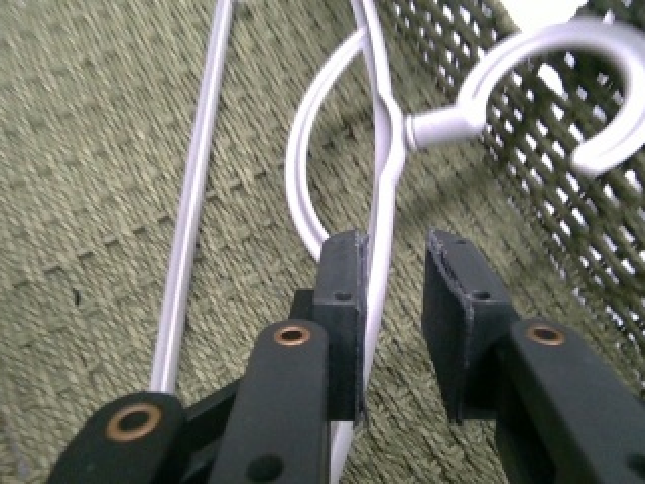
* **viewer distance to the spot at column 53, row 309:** 19 centimeters
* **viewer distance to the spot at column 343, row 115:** 23 centimeters
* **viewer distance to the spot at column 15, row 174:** 21 centimeters
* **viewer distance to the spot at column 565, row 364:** 6 centimeters
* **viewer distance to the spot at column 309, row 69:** 24 centimeters
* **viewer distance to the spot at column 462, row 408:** 8 centimeters
